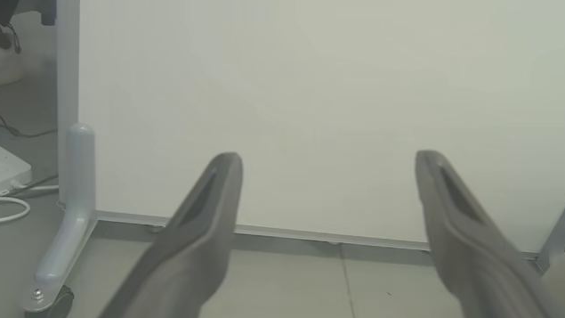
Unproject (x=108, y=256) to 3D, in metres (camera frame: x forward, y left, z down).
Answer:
(0.820, 0.306, 0.172)

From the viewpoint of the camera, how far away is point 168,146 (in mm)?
728

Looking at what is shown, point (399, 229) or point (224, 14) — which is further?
point (399, 229)

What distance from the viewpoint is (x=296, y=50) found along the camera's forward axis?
649mm

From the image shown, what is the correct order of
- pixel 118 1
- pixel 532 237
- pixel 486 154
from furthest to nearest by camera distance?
1. pixel 532 237
2. pixel 486 154
3. pixel 118 1

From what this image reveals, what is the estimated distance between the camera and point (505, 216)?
33.53 inches

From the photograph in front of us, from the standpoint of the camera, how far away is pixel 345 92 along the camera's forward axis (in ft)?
2.26

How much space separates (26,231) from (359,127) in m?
0.63

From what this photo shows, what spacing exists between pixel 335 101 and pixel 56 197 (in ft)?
2.00

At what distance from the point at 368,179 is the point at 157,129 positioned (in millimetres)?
370

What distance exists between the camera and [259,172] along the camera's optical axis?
761mm

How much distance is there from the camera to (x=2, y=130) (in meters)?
1.11

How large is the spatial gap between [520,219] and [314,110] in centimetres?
51.6

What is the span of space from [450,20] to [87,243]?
29.06 inches

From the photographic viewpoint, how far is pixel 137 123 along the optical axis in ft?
2.31

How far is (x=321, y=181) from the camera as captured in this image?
2.556 feet

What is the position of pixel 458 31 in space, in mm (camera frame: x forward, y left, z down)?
(643, -277, -200)

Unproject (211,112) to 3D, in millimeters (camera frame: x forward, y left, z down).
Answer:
(699, 109, -73)

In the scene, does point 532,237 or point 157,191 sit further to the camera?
point 532,237

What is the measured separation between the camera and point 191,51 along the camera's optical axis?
2.113 feet

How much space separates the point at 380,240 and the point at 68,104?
1.965 ft

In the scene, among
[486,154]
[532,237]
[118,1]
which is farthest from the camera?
[532,237]

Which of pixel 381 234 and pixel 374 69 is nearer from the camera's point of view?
pixel 374 69
